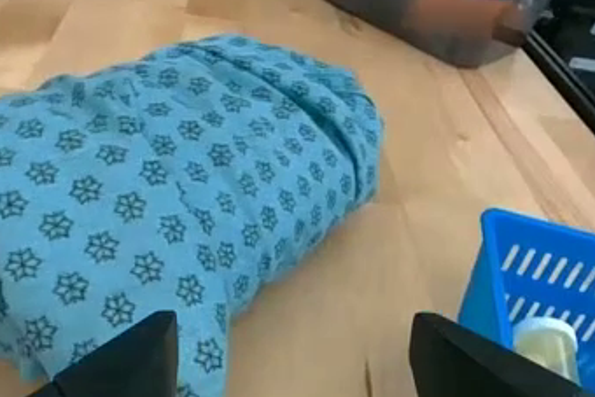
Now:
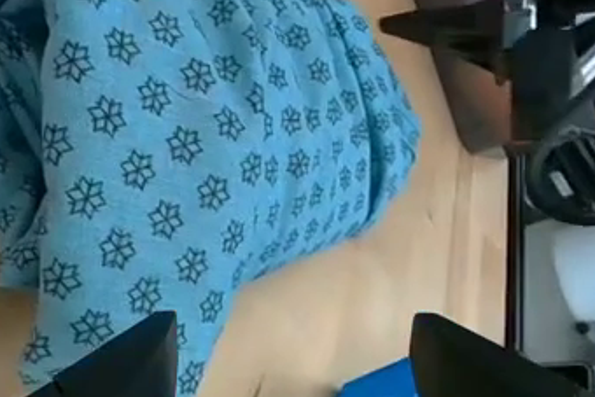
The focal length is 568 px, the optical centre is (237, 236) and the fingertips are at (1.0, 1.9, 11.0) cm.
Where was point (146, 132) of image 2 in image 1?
[48, 198]
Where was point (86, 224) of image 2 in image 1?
[34, 282]
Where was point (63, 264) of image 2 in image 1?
[34, 321]
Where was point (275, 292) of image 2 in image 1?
[335, 281]
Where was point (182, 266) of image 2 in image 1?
[139, 272]
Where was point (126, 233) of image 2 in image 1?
[73, 272]
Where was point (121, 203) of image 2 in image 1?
[55, 254]
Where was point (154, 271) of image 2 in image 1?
[115, 288]
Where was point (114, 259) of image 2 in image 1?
[73, 296]
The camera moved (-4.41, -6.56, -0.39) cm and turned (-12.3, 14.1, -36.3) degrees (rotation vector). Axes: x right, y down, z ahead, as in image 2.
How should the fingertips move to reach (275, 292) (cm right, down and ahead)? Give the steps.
Same point in image 1: (335, 281)
Lens distortion: small
Without the rotation = (335, 281) rotated by (12.3, -14.1, 36.3) degrees = (195, 172)
Parallax in y = 172 - 292 = -120 px
Pixels from centre = 172 - 236 = -64 px
Depth = (focal length * move down - pixels from centre * move ahead) / parallax = (568 * (-6.56) - (-64) * (-0.39)) / (-120) = (-3726.08 - 24.96) / (-120) = -3751.04 / (-120) = 31.3 cm
Right of the camera = (x - centre x) * depth / focal length = (275 - 237) * 31.3 / 568 = 2.1 cm
Down from the camera = (y - centre y) * depth / focal length = (292 - 236) * 31.3 / 568 = 3.1 cm
Offset = (right, down, depth) - fingertips = (2.1, 3.1, 31.3) - (1.0, 1.9, 11.0) = (1.1, 1.2, 20.3) cm
Between the fingers? no
